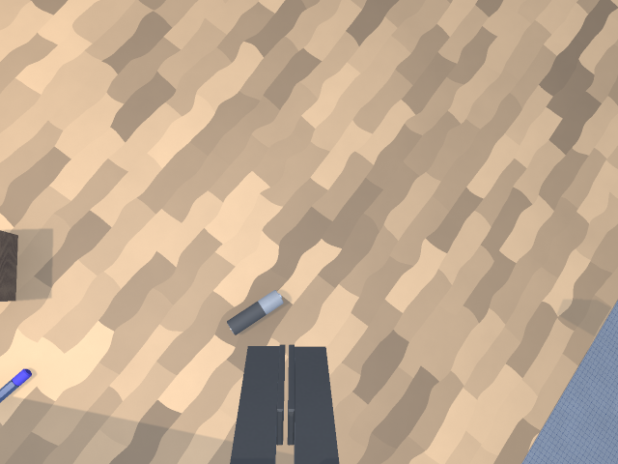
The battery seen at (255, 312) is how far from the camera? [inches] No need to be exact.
15 inches.

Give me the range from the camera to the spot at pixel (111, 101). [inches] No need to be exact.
16 inches.

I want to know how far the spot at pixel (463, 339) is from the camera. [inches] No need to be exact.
17 inches.

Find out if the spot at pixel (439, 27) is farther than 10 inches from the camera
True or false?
True.

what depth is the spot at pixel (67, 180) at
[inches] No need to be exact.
16 inches.

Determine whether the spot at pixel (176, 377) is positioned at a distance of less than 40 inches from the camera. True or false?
True.

